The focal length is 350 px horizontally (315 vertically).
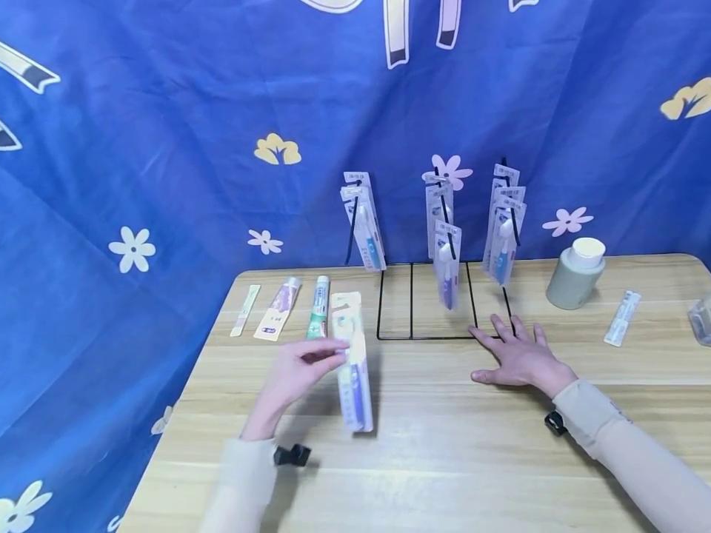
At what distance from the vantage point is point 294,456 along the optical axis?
0.47m

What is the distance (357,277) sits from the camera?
0.80 metres

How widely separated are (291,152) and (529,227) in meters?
0.48

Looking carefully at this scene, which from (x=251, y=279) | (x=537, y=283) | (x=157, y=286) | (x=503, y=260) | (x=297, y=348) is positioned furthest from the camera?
(x=251, y=279)

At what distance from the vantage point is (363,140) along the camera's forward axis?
1.772ft

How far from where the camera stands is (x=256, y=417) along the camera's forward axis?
0.46 m

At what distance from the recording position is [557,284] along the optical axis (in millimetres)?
618

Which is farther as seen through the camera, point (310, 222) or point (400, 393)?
point (310, 222)

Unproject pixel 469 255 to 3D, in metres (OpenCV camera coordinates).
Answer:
(0.249, -0.027, 0.746)

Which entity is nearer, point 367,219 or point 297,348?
point 297,348

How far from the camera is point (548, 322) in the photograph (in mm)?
627

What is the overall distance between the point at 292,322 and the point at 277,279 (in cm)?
14.9

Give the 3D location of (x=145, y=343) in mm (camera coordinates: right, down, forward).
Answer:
(-351, 143, 616)

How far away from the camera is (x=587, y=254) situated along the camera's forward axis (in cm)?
54.4

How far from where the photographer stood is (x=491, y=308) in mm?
666

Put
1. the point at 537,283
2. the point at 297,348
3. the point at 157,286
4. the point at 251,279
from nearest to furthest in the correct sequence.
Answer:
the point at 297,348 → the point at 157,286 → the point at 537,283 → the point at 251,279

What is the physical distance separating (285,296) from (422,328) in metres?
0.30

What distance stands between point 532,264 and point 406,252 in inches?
10.81

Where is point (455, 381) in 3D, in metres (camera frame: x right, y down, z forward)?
(0.169, 0.216, 0.580)

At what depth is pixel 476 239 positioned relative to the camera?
0.70 metres

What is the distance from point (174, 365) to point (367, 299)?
389 mm

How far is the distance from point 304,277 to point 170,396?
358 mm
